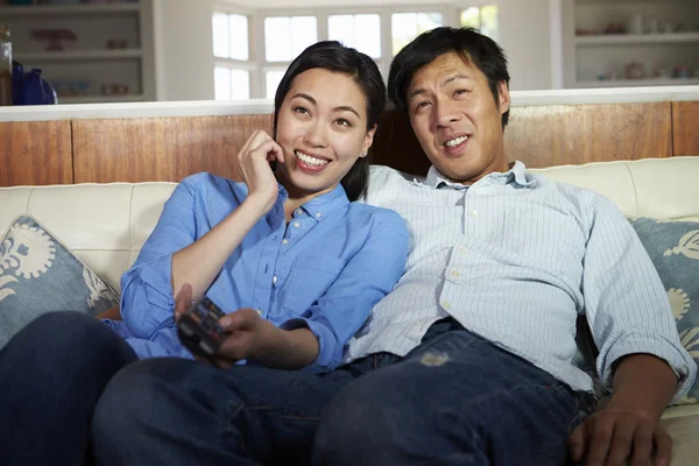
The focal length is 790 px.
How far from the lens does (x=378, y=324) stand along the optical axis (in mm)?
1436

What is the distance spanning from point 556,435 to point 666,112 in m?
1.20

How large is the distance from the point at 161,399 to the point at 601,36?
638 centimetres

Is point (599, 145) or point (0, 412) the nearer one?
point (0, 412)

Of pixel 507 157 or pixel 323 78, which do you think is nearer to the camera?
pixel 323 78

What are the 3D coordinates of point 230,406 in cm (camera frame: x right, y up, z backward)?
(-16, -24, -108)

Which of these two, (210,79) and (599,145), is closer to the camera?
(599,145)

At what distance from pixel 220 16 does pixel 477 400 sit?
6781 millimetres

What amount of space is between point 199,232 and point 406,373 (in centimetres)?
58

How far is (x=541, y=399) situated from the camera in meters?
1.23

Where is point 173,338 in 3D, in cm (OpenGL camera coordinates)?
(-30, -18, -137)

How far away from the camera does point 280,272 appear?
4.85 ft

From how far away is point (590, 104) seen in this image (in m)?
2.08

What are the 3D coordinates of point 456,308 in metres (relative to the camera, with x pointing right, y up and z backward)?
(0.19, -0.13, -1.40)

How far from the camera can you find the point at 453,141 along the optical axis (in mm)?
1700

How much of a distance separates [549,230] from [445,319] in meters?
0.29

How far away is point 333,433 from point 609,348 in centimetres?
63

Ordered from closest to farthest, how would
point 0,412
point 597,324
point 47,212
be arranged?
1. point 0,412
2. point 597,324
3. point 47,212

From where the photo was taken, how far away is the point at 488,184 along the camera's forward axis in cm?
165

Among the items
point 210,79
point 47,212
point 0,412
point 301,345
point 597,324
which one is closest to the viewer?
point 0,412

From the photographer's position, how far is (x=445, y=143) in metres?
1.71

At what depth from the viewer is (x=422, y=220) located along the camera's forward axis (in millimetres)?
1613

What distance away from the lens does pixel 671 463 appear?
115 cm
